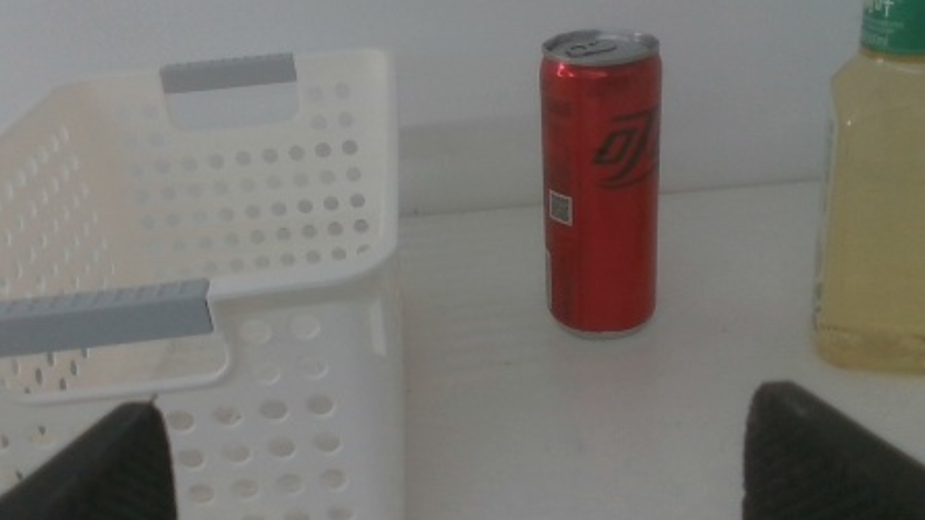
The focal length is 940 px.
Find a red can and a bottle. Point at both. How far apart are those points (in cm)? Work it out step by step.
Red can: pixel (602, 63), depth ≈ 40.9 cm
Bottle: pixel (911, 88), depth ≈ 37.7 cm
Offset across the image ≈ 11.8 cm
Depth offset = 40.9 − 37.7 = 3.2 cm
Distance = √(offset across the image² + depth offset²) = √(11.8² + 3.2²) = 12.2 cm
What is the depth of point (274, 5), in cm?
58.3
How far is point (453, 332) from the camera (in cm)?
51.4
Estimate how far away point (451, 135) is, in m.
0.634
